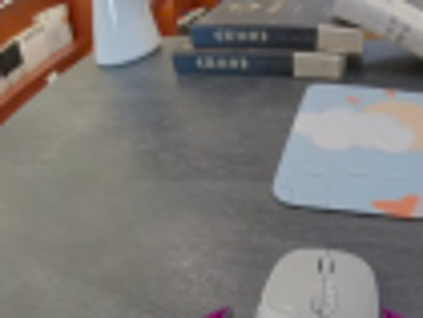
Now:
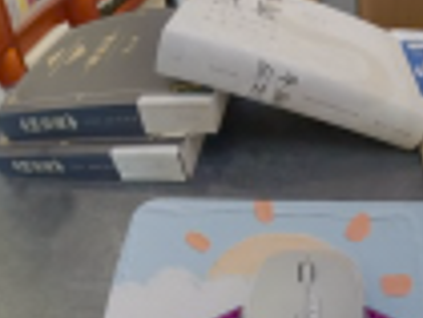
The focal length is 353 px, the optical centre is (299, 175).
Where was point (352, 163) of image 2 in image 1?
out of view
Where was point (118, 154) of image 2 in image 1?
[298, 56]
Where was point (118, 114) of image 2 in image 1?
[301, 34]
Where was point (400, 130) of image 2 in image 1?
out of view
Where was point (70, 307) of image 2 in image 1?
[262, 124]
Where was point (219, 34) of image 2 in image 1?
out of view
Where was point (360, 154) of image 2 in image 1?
out of view
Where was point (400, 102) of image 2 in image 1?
out of view
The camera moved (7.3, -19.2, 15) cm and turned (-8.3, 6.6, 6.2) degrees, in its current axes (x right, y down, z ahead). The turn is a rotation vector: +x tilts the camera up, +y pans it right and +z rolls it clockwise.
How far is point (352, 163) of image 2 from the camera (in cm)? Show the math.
Same point in image 1: out of view, so can't triangulate
Estimated depth ≈ 28.0 cm
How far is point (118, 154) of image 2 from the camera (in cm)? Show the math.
Same point in image 1: (298, 56)
Lens distortion: too large to triangulate
Estimated depth ≈ 25.1 cm
